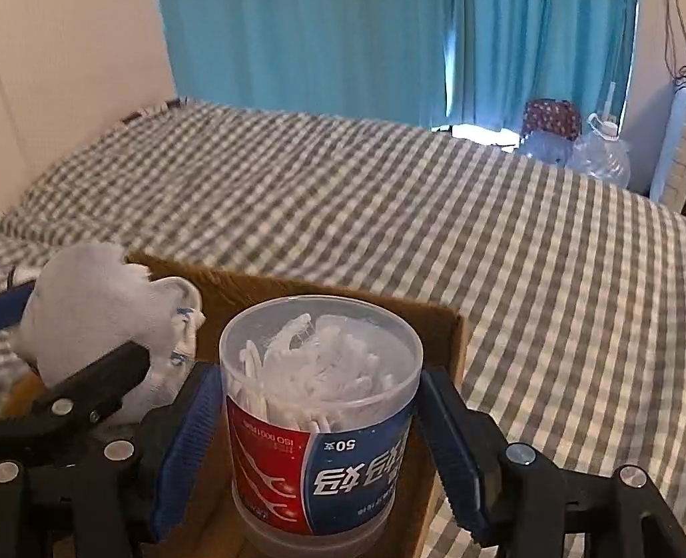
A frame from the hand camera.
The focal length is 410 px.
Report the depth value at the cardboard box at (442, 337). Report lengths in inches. about 7.6 in
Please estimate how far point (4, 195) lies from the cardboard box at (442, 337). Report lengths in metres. about 0.643 m
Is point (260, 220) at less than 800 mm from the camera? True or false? true
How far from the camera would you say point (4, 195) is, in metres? about 0.463 m
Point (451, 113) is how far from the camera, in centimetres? about 198.4 cm
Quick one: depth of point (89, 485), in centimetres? about 6.0 cm
